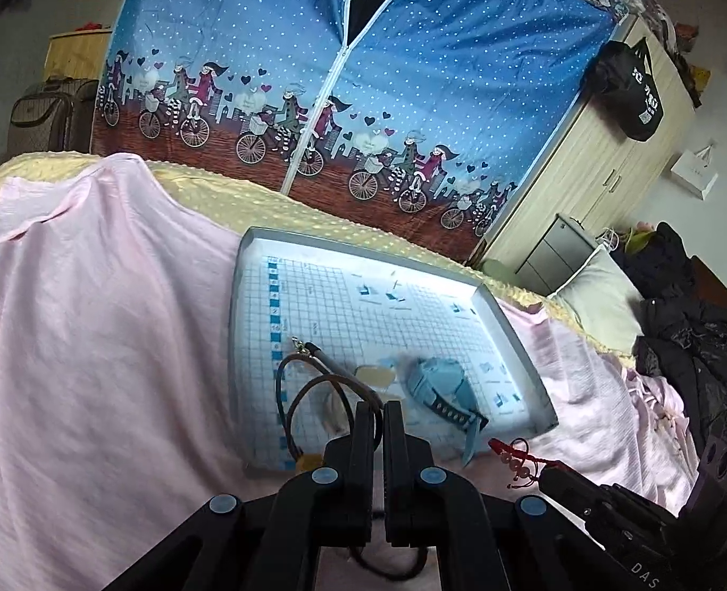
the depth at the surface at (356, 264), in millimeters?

391 mm

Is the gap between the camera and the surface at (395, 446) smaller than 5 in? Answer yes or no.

yes

